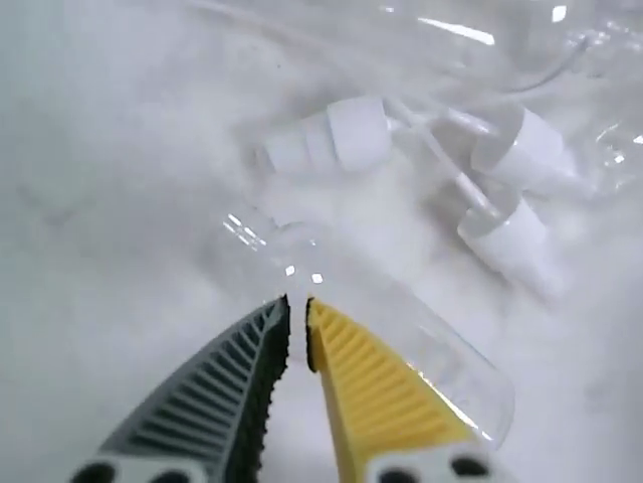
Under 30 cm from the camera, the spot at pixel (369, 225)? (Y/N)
Y
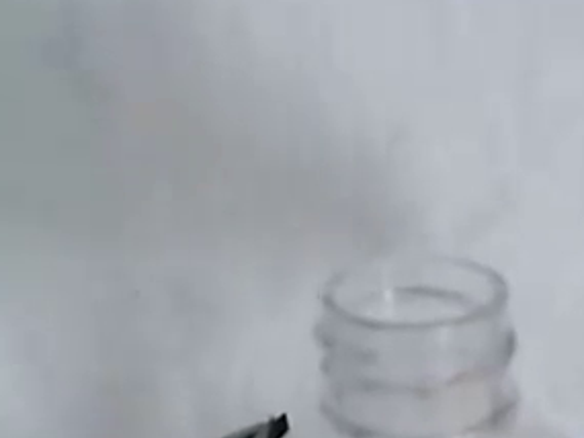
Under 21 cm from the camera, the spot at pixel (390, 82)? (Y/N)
Y
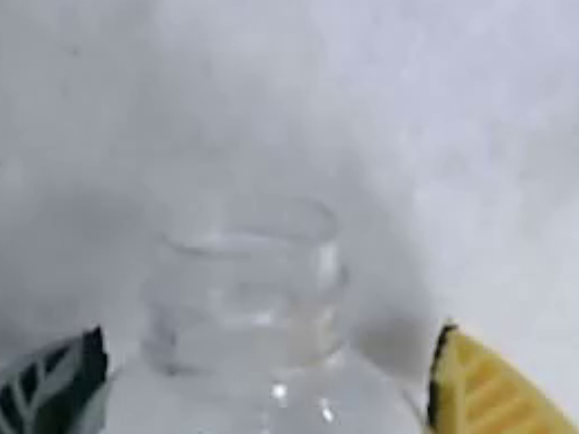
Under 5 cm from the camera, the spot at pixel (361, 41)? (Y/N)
N
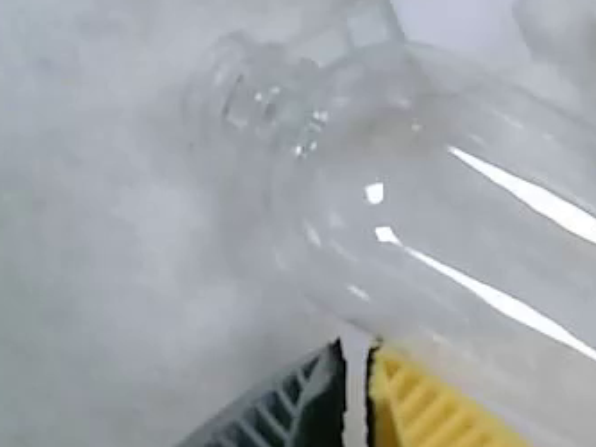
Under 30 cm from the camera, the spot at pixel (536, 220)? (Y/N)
Y
